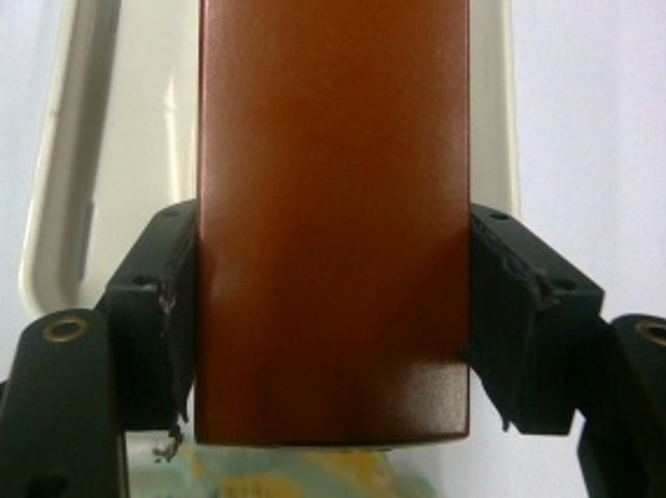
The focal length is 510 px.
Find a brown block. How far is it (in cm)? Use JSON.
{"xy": [335, 284], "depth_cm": 8.6}
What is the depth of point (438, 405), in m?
0.09
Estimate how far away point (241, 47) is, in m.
0.09
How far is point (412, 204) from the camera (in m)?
0.09
